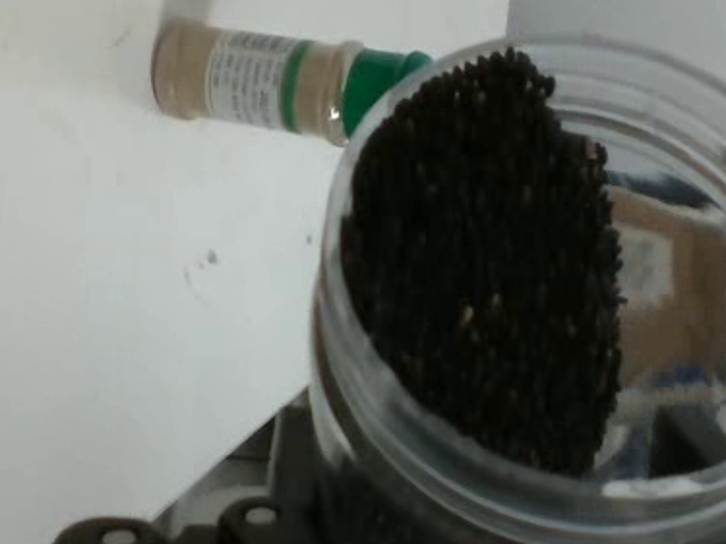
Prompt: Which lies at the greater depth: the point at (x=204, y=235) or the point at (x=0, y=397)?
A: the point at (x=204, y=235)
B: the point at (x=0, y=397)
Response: A

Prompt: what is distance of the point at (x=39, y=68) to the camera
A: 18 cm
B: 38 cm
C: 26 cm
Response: B

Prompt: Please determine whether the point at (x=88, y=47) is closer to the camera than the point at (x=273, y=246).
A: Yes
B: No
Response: A

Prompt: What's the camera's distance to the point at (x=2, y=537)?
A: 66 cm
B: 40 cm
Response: B

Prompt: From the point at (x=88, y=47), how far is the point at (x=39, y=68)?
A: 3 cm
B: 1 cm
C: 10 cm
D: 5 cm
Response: A

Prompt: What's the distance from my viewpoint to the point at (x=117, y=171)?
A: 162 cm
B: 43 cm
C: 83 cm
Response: B

